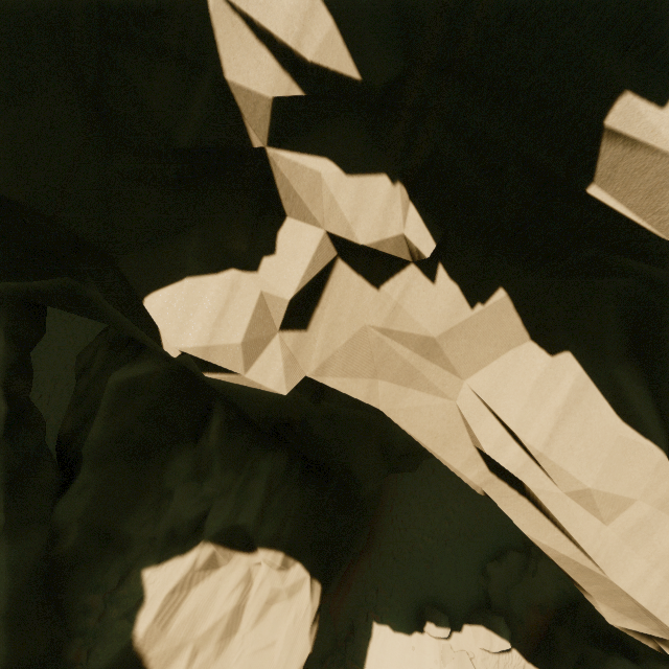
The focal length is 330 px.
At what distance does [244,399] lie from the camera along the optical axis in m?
9.30

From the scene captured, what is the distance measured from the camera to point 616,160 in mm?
2824

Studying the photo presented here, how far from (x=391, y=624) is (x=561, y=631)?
796 cm

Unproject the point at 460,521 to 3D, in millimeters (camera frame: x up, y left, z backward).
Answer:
(-10555, -7125, -18922)

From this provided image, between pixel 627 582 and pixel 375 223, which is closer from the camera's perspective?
pixel 375 223

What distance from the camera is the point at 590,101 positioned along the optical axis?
2.74 metres

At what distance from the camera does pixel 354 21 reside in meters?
3.04

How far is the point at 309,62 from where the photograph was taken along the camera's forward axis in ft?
10.1

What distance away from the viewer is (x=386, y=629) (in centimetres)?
1554

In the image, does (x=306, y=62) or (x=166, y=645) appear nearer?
(x=306, y=62)

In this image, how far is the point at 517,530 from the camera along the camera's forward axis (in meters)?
19.4

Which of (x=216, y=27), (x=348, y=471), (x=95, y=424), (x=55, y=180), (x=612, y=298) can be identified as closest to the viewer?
(x=216, y=27)

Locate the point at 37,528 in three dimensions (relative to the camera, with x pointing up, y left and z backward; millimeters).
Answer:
(-4724, 7244, -8148)

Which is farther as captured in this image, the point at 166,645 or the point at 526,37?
the point at 166,645

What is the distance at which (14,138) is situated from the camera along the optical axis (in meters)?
3.81

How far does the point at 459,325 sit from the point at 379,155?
226cm

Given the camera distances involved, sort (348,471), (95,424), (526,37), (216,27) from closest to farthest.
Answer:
(526,37) → (216,27) → (95,424) → (348,471)

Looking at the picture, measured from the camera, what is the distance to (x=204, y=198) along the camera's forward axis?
4047 mm

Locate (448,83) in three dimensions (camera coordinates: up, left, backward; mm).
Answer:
(2553, -1162, -3396)

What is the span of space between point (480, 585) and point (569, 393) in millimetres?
18309

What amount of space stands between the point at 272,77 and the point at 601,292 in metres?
4.58

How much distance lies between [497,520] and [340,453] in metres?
15.3

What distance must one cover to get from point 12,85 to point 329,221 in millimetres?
3808
